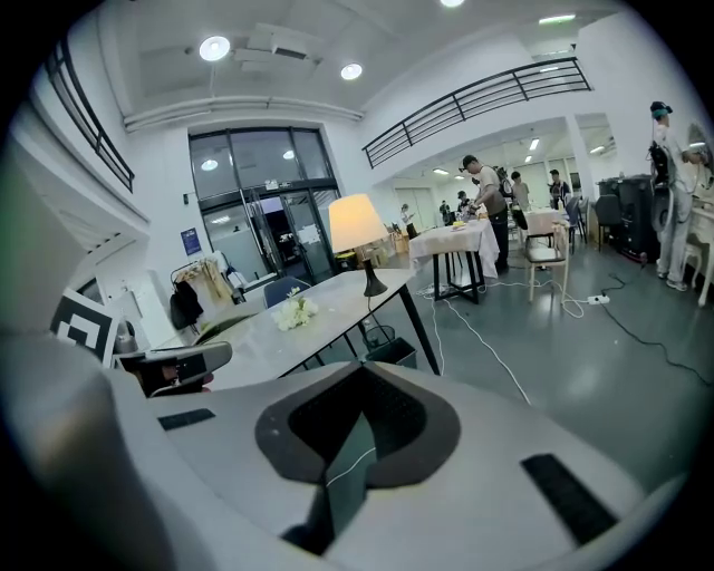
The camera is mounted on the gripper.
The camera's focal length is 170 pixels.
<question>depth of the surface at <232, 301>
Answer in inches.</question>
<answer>It's roughly 105.4 in from the lens.</answer>
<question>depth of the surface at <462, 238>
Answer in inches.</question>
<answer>It's roughly 49.0 in from the lens.</answer>
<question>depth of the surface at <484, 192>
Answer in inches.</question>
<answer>It's roughly 59.2 in from the lens.</answer>
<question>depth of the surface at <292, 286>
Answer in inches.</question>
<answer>It's roughly 57.2 in from the lens.</answer>
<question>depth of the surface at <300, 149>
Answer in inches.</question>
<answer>It's roughly 149.1 in from the lens.</answer>
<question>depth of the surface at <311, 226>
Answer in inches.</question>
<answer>It's roughly 161.0 in from the lens.</answer>
